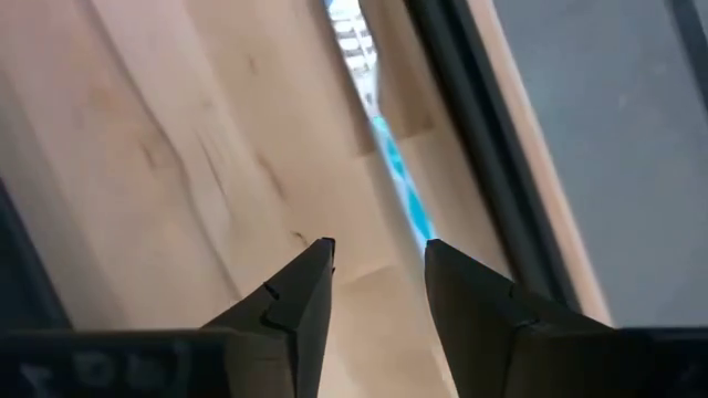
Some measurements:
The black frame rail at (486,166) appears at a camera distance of 169 millimetres.
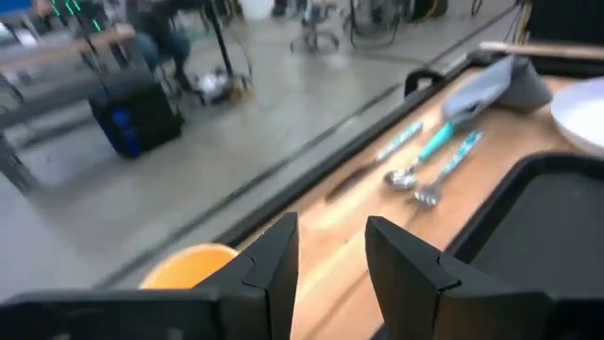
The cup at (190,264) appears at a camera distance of 319 millimetres.
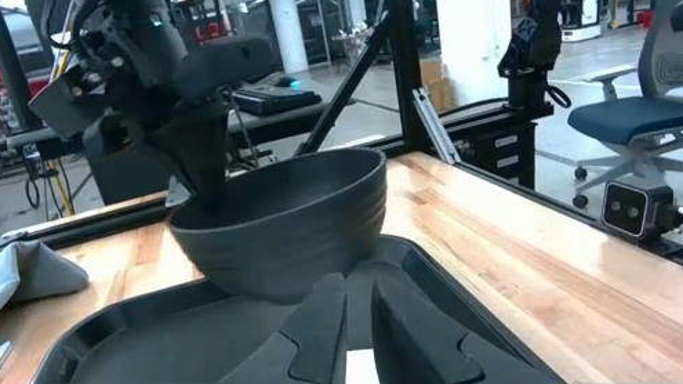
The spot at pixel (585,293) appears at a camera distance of 372 millimetres.
